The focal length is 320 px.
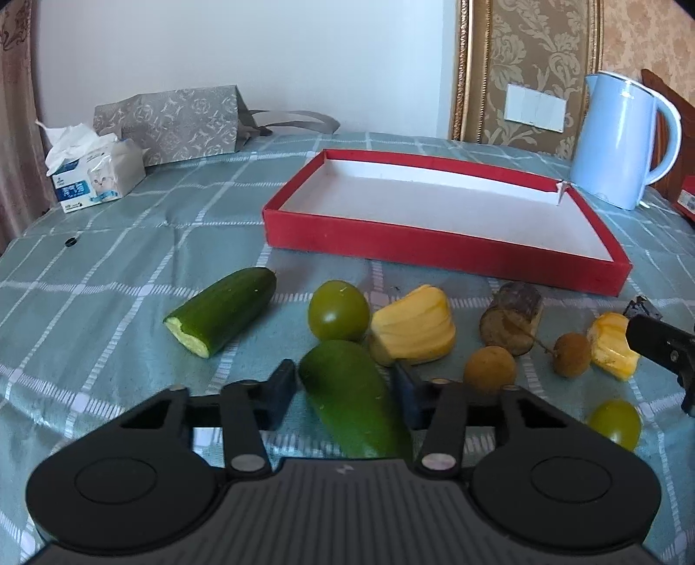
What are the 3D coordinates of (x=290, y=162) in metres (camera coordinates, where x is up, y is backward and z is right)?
(0.181, -0.437, -0.076)

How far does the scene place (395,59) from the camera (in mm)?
614

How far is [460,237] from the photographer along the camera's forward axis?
21.3cm

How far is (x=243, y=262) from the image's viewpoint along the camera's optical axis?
0.808 ft

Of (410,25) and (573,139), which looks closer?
(410,25)

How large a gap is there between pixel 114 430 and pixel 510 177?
0.42m

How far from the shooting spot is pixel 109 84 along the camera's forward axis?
59.4 cm

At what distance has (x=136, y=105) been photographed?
0.40 m

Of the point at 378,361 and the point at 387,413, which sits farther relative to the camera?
the point at 378,361

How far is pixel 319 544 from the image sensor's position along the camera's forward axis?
3.9 cm

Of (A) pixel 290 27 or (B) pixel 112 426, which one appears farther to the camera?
(A) pixel 290 27

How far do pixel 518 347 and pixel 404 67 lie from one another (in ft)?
2.37

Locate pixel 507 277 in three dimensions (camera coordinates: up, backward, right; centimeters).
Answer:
(0.9, -22.7, 12.5)

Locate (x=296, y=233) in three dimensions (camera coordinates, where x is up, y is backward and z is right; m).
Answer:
(0.042, -0.244, -0.036)

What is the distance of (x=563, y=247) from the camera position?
268 millimetres

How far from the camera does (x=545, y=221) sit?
30.7 centimetres

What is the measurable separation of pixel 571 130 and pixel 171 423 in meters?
0.92

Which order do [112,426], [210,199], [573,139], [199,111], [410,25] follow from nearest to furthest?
[112,426] < [210,199] < [199,111] < [410,25] < [573,139]

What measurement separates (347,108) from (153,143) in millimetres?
460

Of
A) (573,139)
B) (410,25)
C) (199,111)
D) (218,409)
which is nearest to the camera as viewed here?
(218,409)

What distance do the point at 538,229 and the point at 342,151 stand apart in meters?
0.25

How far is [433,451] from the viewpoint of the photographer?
0.209ft

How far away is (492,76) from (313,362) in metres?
0.73
